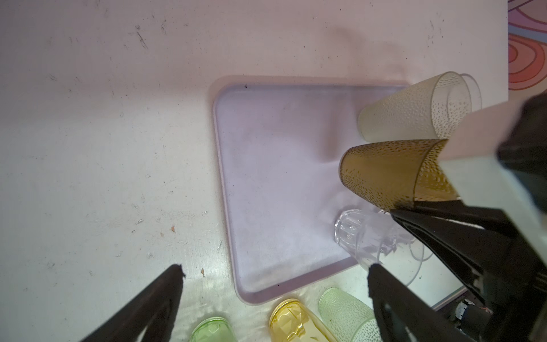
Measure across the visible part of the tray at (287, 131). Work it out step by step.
Real size: about 27.5 cm
Edges: (306, 284), (308, 85)
Size in pixels = sqrt((308 - 306)^2 + (284 - 85)^2) = 199 px
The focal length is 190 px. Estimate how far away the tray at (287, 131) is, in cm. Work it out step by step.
Distance = focal length * real size / size in pixels = 190 * 27.5 / 199 = 26.3 cm
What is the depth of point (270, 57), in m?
0.25
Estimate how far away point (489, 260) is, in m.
0.11
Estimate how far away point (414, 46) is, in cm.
35.7
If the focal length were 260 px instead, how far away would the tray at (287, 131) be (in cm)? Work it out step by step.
Distance = focal length * real size / size in pixels = 260 * 27.5 / 199 = 35.9 cm
